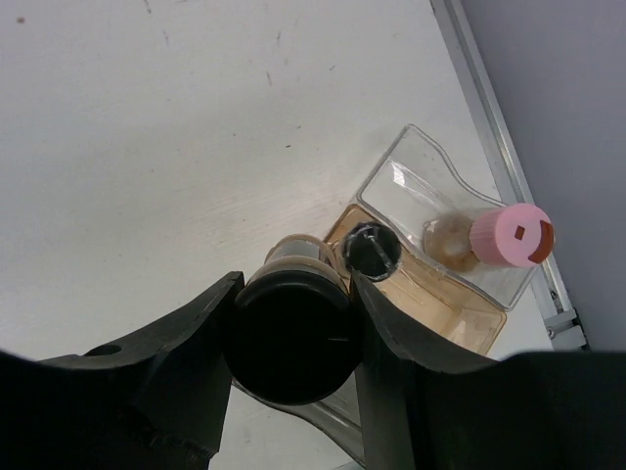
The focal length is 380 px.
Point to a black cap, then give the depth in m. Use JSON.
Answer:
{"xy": [290, 344], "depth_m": 0.117}

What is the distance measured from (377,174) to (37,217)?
1.024ft

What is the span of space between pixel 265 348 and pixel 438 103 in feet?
1.153

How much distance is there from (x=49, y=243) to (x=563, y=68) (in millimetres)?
493

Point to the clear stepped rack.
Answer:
(411, 171)

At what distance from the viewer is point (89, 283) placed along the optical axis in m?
0.337

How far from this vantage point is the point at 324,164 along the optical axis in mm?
369

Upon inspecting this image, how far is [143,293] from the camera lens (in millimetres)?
341

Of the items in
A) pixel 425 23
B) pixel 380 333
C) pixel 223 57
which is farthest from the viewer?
pixel 425 23

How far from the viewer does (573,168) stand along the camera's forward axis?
1.233 feet

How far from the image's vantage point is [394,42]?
388 mm

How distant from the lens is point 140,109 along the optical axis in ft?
1.158

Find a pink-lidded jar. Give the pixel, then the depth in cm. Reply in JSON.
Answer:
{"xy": [510, 237], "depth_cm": 26.7}

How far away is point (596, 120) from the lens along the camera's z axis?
0.339 metres

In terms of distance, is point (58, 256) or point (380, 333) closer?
point (380, 333)

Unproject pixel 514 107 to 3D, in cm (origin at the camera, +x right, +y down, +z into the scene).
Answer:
(22.0, -14.6, 41.6)

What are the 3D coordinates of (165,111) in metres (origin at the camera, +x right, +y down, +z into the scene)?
(-0.138, -0.121, 0.356)

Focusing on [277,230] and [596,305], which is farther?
[596,305]

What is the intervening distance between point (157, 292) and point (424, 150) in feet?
0.947

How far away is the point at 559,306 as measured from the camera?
0.409 meters
